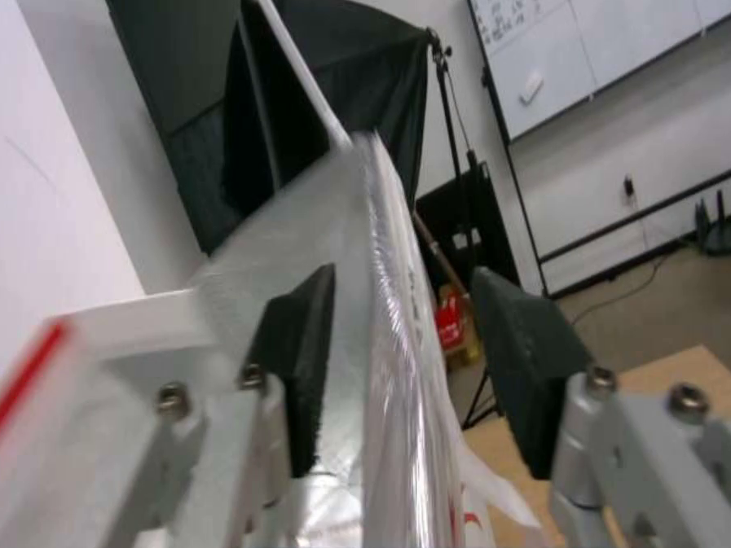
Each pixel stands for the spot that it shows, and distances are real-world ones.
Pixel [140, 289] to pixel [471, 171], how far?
~2024 mm

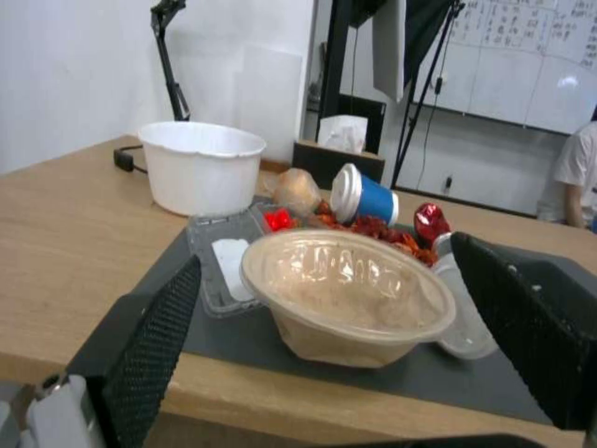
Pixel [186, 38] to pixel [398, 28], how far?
~790 mm

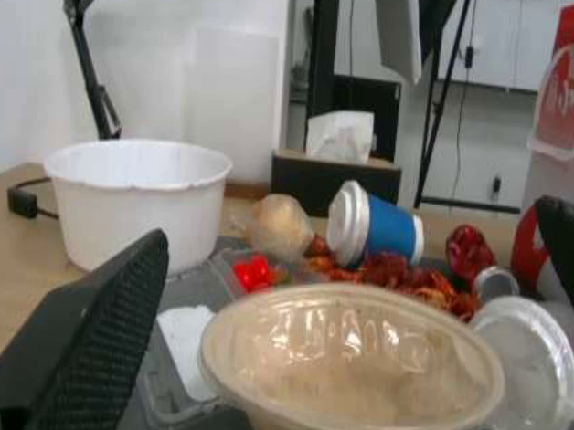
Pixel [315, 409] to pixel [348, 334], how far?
~54 mm

